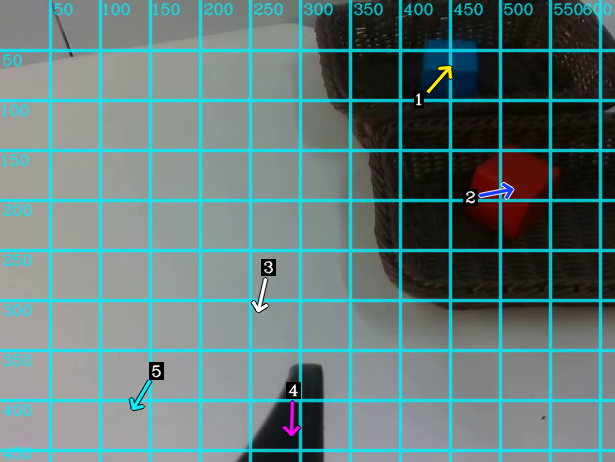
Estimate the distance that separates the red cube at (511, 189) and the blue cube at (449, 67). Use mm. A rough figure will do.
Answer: 160 mm
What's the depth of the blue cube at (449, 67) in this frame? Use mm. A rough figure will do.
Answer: 560 mm
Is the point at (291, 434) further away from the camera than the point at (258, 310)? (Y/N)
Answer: N
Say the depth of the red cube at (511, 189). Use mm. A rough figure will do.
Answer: 461 mm
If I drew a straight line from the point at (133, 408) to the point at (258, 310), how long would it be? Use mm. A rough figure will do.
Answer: 116 mm
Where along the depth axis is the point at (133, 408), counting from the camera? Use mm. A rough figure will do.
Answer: 419 mm
